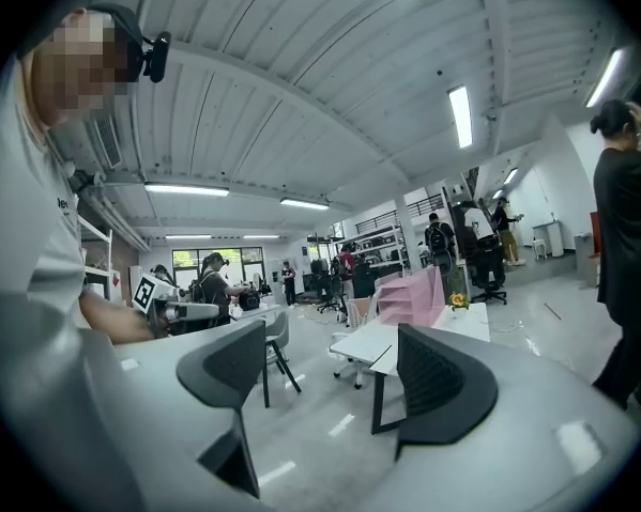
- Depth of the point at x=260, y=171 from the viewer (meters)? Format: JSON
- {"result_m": 2.46}
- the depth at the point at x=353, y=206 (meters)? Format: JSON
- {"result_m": 4.73}
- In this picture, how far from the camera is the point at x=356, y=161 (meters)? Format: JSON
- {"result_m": 2.59}
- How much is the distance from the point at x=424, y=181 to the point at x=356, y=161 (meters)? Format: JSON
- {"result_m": 1.95}
